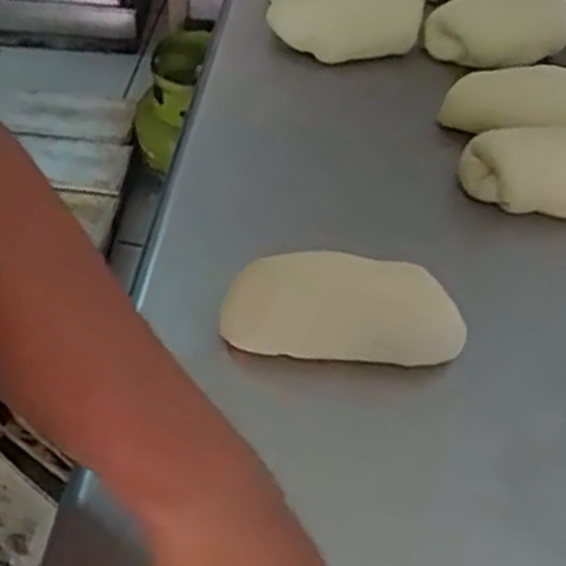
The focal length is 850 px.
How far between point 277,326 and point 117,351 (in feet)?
0.564

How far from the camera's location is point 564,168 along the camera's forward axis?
21.75 inches

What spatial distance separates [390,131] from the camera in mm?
636

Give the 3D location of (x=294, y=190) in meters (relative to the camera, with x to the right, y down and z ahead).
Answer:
(0.009, -0.078, 0.720)

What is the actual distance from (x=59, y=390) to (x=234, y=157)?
0.482 meters

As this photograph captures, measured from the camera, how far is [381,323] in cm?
44.5

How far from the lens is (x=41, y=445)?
1.293 metres

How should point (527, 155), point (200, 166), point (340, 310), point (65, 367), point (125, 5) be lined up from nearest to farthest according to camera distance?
point (65, 367)
point (340, 310)
point (527, 155)
point (200, 166)
point (125, 5)

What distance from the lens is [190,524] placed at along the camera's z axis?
258 millimetres

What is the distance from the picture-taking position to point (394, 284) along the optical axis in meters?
0.443

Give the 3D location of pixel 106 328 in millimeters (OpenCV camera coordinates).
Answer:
(-61, 16, 288)

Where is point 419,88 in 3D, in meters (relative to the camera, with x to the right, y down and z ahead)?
(0.096, -0.138, 0.621)

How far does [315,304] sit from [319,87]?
0.267m

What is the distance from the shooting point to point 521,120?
0.573m

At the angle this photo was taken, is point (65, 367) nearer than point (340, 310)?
Yes

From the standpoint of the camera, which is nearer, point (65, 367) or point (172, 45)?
point (65, 367)

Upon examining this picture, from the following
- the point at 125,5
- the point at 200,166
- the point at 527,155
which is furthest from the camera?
the point at 125,5

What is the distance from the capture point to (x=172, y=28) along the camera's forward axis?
5.720 feet

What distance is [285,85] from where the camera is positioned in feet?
2.206

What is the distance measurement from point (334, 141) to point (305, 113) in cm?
3.2

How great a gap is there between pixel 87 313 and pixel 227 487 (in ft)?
0.251

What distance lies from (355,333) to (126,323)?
17.9 cm
